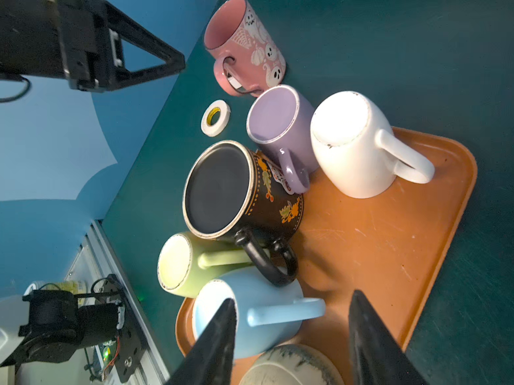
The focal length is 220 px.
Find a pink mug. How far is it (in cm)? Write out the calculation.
Pixel: (238, 42)
Edge pixels: (213, 67), (267, 33)
Size in pixels = √((267 - 213)² + (67 - 33)²) = 64 px
True size ≈ 9.6 cm
Distance = focal length · true size / size in pixels = 220 · 9.6 / 64 = 33.0 cm
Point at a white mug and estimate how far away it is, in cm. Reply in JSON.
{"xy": [361, 155], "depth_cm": 19.2}
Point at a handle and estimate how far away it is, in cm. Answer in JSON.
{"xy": [414, 168], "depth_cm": 19.8}
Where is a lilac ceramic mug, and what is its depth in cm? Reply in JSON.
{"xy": [280, 113], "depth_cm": 25.9}
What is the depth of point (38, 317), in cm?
31.6
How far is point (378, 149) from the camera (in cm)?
19.3
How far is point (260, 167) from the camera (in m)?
0.230
